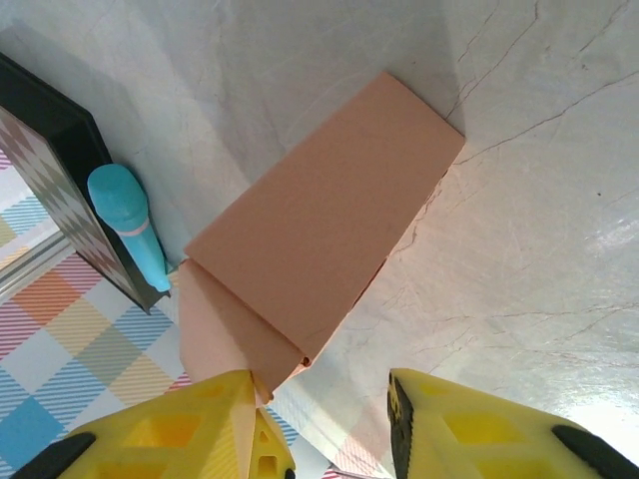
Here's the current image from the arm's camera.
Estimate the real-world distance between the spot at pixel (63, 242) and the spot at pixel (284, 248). 0.890 m
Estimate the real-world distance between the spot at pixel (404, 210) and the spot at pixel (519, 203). 0.058 m
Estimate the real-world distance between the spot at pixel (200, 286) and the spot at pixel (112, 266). 0.502 m
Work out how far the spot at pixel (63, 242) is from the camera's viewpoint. 0.819 m
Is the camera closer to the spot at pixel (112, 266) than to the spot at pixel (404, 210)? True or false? False
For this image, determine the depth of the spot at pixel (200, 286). 0.096 m
